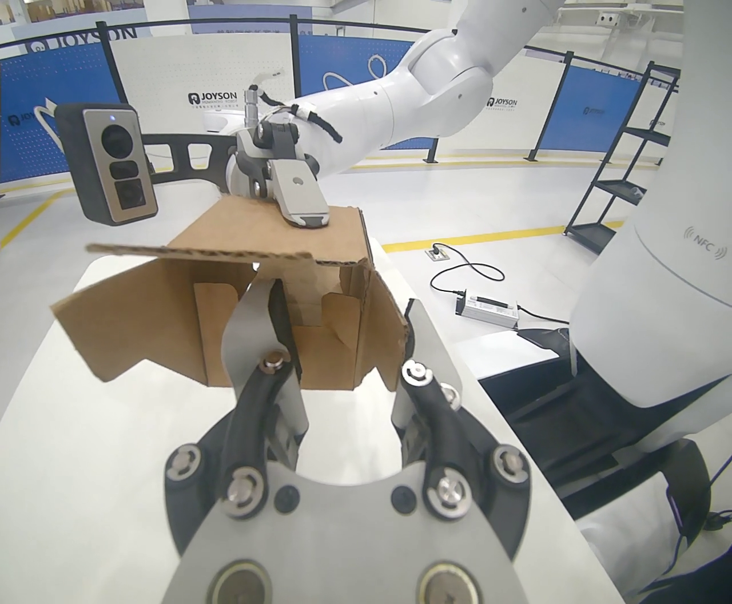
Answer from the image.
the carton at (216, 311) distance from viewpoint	0.126 m
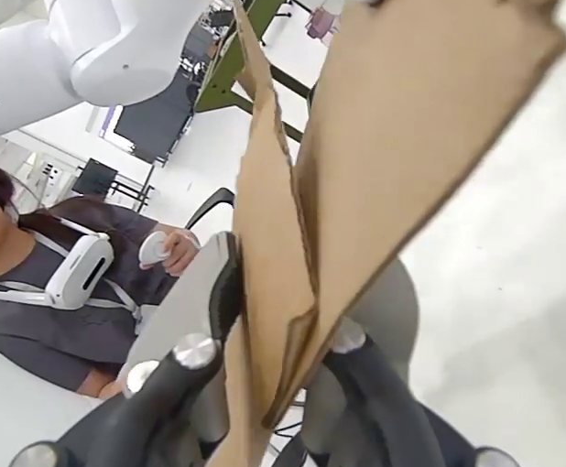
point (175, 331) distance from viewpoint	0.095 m
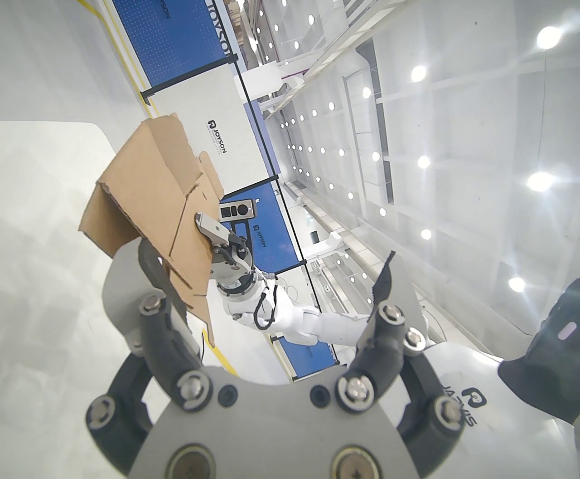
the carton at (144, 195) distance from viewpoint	0.149 m
